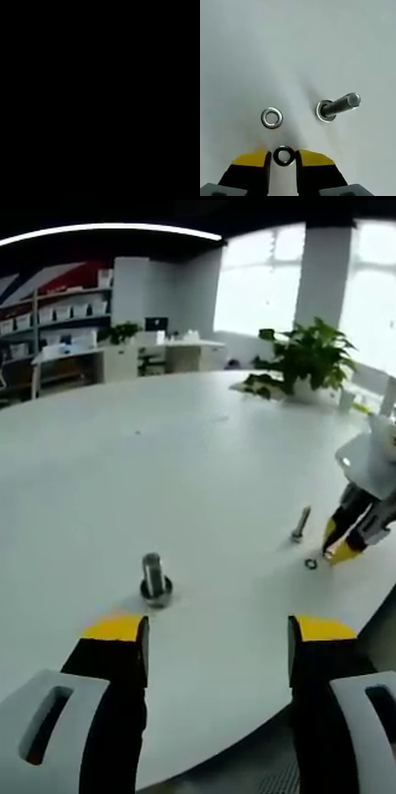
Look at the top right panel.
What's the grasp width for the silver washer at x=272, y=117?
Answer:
~2.0 cm
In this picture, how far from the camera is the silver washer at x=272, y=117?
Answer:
~13.2 cm
